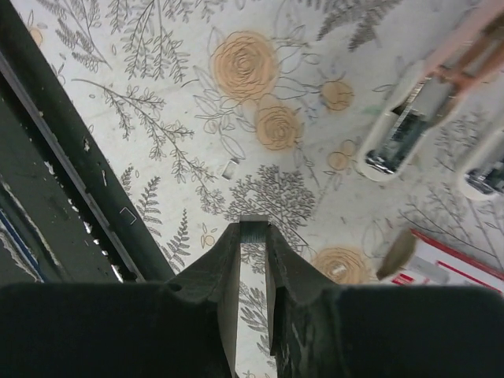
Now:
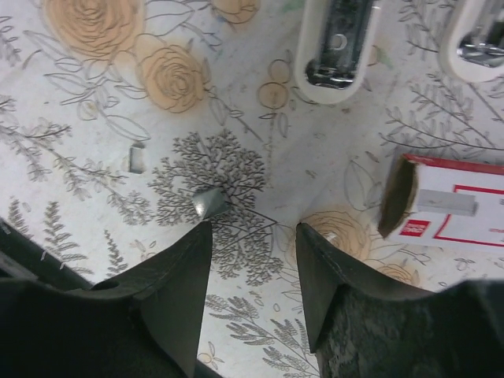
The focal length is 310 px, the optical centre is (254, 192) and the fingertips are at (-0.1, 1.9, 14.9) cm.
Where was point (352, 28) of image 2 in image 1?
[403, 140]
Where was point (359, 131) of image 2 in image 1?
[386, 203]
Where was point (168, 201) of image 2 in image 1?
[238, 205]
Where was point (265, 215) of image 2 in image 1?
[302, 237]
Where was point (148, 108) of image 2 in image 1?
[252, 139]
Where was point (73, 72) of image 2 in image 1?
[213, 100]
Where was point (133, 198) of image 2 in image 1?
[215, 193]
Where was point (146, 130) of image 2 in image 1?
[245, 153]
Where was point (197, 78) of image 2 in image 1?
[292, 132]
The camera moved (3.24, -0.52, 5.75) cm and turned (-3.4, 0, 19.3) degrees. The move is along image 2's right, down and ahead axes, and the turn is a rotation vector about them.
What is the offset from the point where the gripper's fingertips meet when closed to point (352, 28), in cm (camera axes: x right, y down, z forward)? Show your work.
Match in image 1: (403, 140)
Lens distortion: small
With the camera's turn undone = (403, 140) rotated by (3.4, 0, -19.3) degrees = (376, 74)
Shift in y = 74 - 28 = 46 px
Pixels from centre = 74 - 192 = -118 px
Depth = (focal length × move down - pixels from centre × move ahead) / shift = (310 × (-0.52) - (-118) × 5.75) / 46 = (-161.2 - (-678.5)) / 46 = 517.3 / 46 = 11.2 cm
Right of the camera = (x - centre x) × depth / focal length = (352 - 254) × 11.2 / 310 = 3.5 cm
Down from the camera = (y - centre y) × depth / focal length = (28 - 192) × 11.2 / 310 = -5.9 cm
From the fingertips = (right, down, depth) - fingertips = (3.5, -5.9, 11.2) - (-0.1, 1.9, 14.9) = (3.6, -7.8, -3.7) cm
Between the fingers? no
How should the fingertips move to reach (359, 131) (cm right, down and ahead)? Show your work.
Match in image 1: (386, 203)
Lens distortion: small
With the camera's turn undone = (386, 203) rotated by (3.4, 0, -19.3) degrees = (380, 141)
Shift in x = 380 - 359 = 21 px
Pixels from centre = 380 - 254 = 126 px
Depth = (focal length × move right - pixels from centre × move ahead) / shift = (310 × 3.24 - 126 × 5.75) / 21 = (1004.4 - 724.5) / 21 = 279.9 / 21 = 13.3 cm
Right of the camera = (x - centre x) × depth / focal length = (359 - 254) × 13.3 / 310 = 4.5 cm
Down from the camera = (y - centre y) × depth / focal length = (131 - 192) × 13.3 / 310 = -2.6 cm
From the fingertips = (right, down, depth) - fingertips = (4.5, -2.6, 13.3) - (-0.1, 1.9, 14.9) = (4.6, -4.5, -1.6) cm
Between the fingers? no
